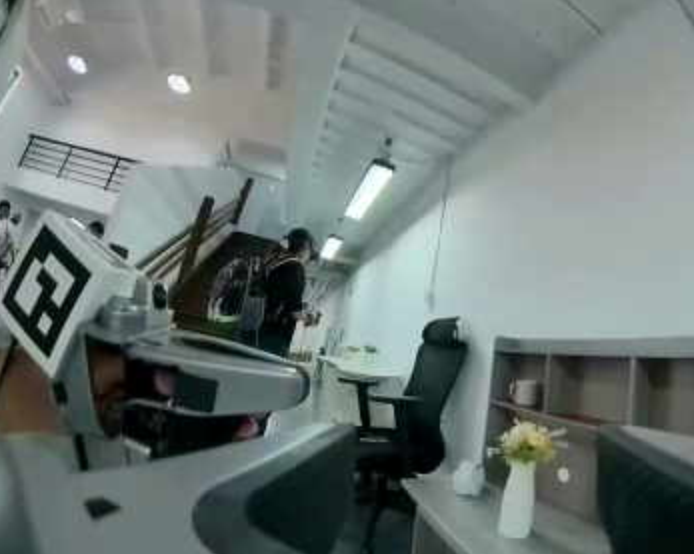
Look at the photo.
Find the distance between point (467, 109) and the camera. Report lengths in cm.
189.5cm
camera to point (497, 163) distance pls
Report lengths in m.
1.674m
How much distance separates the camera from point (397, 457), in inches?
48.1in
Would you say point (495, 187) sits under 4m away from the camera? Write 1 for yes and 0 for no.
1
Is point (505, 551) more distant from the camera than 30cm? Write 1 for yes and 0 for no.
1
